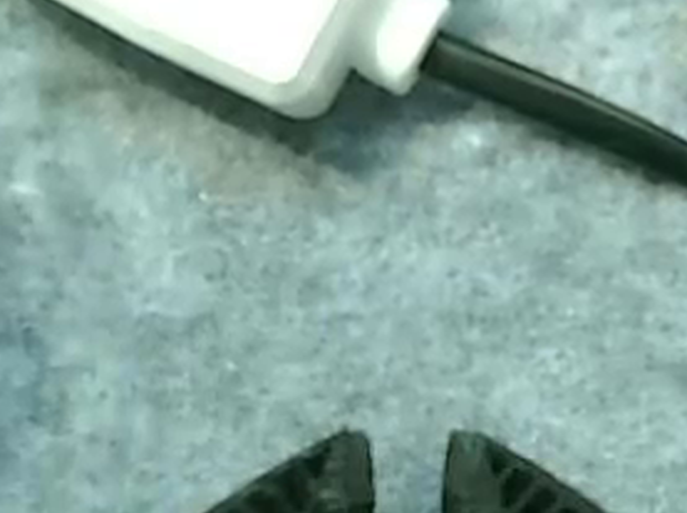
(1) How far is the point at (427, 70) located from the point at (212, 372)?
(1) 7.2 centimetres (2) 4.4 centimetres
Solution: 2
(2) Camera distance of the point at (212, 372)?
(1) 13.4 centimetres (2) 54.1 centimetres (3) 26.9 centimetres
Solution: 1
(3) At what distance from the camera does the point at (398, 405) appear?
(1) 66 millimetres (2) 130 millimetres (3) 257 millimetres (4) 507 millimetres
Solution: 2
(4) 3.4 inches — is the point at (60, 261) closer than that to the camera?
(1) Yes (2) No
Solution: 2
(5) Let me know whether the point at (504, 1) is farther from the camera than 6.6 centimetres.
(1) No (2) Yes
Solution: 2
